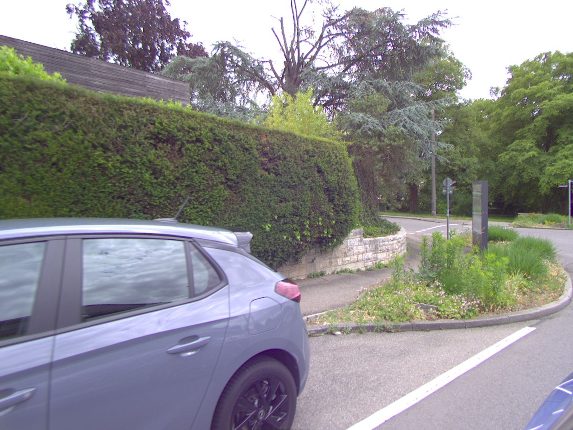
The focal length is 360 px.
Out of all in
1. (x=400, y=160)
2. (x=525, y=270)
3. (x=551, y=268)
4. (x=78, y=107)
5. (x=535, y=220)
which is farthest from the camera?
(x=535, y=220)

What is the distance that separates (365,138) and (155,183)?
6.77 meters

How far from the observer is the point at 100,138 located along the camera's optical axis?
4.37 metres

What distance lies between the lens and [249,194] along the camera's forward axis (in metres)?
5.85

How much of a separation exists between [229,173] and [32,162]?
2551 millimetres

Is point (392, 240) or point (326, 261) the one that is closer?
point (326, 261)

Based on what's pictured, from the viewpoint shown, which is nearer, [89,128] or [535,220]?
[89,128]

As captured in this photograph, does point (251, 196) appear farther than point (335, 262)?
No

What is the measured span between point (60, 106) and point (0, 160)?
2.81ft

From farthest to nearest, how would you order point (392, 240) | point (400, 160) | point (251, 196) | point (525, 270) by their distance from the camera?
point (400, 160) > point (392, 240) > point (525, 270) > point (251, 196)

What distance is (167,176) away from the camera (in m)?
4.93

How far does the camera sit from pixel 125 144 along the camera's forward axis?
15.1 feet

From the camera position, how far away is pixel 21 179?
12.7ft

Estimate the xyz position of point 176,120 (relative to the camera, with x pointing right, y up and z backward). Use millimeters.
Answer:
(-1567, 1290, -5007)

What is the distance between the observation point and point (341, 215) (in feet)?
25.2

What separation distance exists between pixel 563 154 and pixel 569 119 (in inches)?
167

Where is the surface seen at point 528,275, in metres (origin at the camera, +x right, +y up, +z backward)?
(4.74, -1.14, -7.05)

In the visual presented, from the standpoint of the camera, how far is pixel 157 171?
4.89 m

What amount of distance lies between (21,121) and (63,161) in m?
0.56

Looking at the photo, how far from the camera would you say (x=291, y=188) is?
6.46 meters

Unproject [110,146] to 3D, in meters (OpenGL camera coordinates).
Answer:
(-2.22, 0.83, -4.46)

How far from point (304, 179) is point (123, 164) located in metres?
3.19

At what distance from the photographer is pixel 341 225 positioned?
25.1ft
